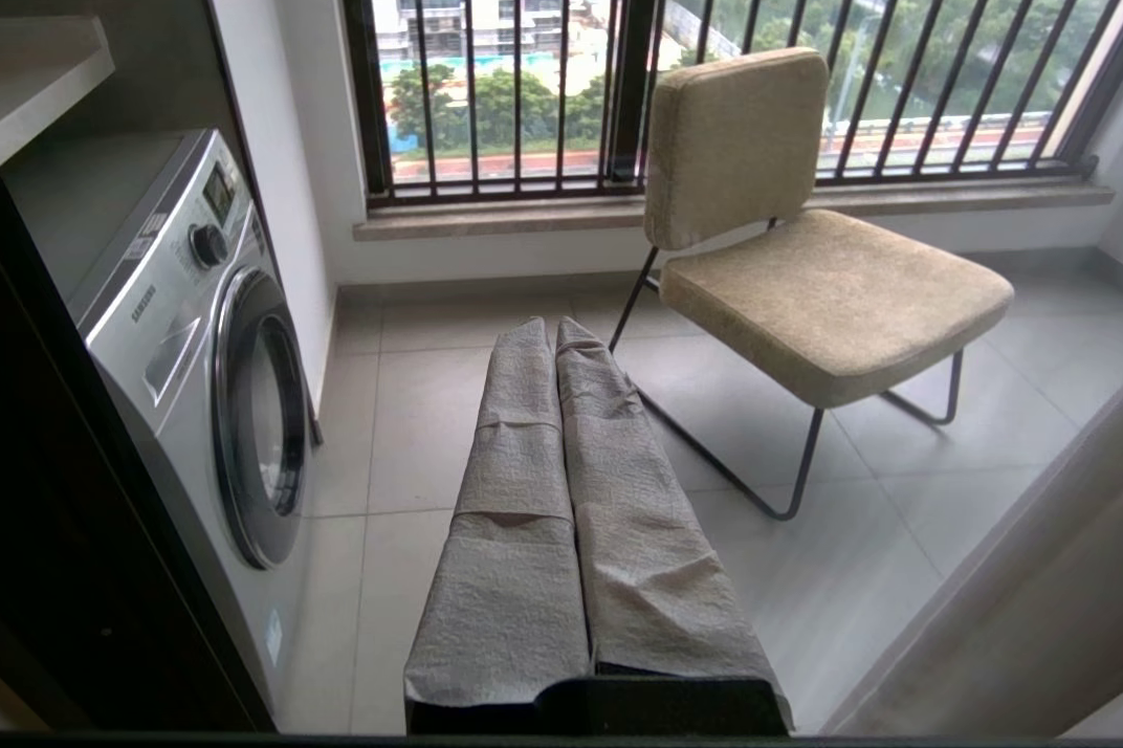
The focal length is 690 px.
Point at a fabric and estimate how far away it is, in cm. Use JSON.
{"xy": [843, 304], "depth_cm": 142.2}
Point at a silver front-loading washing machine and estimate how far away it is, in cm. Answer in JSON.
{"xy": [136, 207], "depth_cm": 85.9}
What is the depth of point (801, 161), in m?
1.681
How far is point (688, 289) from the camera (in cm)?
151.7
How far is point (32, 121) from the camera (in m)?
0.881
